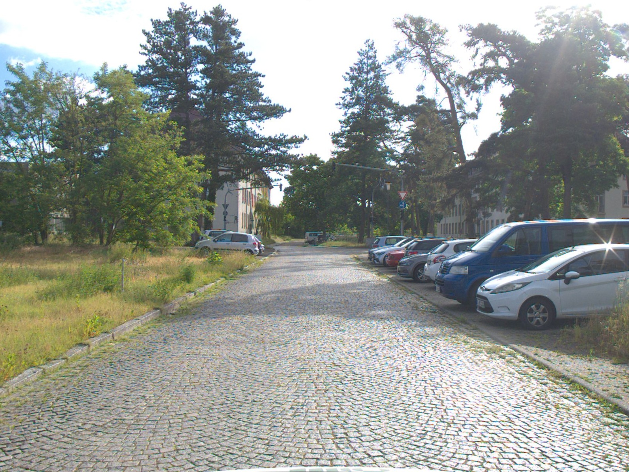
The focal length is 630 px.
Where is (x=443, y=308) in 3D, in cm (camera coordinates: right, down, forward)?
(303, 162, 1491)

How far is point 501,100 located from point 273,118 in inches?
1061

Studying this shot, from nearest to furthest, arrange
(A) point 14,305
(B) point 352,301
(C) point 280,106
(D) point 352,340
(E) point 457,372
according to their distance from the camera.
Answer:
(E) point 457,372 < (D) point 352,340 < (A) point 14,305 < (B) point 352,301 < (C) point 280,106

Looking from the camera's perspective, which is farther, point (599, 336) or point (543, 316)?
point (543, 316)

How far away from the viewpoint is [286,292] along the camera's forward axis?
1674 centimetres

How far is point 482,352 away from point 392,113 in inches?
2830

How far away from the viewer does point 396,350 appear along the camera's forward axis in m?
8.55

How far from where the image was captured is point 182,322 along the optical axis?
37.3 ft

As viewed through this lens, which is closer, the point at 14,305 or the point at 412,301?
the point at 14,305

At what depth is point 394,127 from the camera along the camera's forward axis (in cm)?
7688

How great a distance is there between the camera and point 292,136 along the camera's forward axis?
58.9 m

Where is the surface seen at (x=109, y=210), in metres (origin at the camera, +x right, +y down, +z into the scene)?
(-11.29, -1.33, 34.74)

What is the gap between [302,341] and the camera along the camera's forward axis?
914cm

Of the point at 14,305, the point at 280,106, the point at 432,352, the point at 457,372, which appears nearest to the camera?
the point at 457,372

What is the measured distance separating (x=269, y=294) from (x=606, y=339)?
27.9 ft

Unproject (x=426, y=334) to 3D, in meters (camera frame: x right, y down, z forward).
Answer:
(1.83, 1.54, 10.38)

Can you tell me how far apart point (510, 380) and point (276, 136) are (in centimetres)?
5152

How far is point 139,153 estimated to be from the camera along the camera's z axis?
33058 mm

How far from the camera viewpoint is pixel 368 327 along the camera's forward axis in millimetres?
10894

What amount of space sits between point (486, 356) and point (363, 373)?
8.14 feet

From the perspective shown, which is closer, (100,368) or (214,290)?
(100,368)

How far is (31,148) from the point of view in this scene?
3373 centimetres

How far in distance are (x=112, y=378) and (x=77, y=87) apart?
107ft
